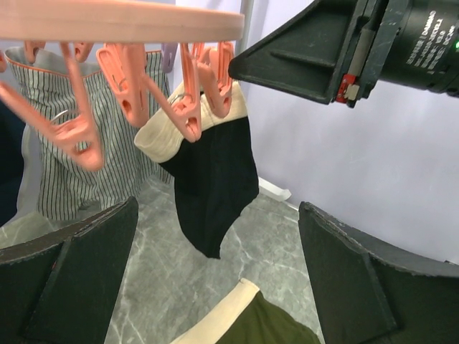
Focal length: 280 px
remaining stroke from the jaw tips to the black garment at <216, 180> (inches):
4.9
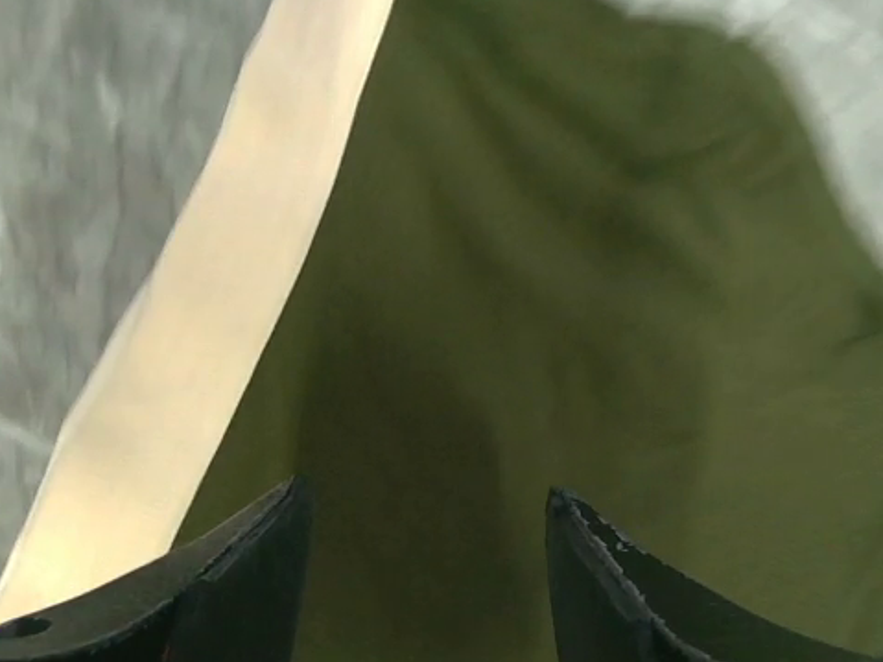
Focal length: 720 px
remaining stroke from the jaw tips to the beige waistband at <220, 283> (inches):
2.9
